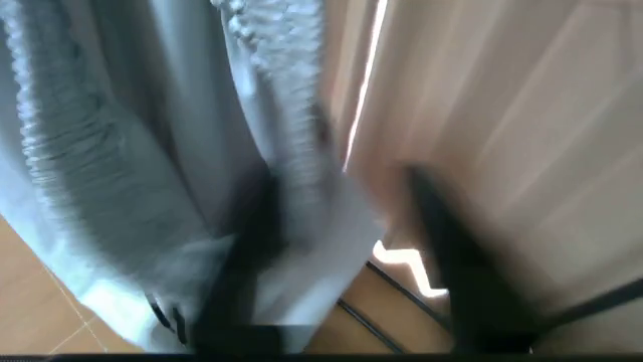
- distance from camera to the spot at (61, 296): 97.4 centimetres
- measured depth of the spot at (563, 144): 57.4 centimetres
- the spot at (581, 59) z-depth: 47.6 centimetres
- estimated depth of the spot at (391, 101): 72.5 centimetres
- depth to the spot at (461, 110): 64.1 centimetres
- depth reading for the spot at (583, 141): 55.2 centimetres
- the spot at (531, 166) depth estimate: 64.0 centimetres
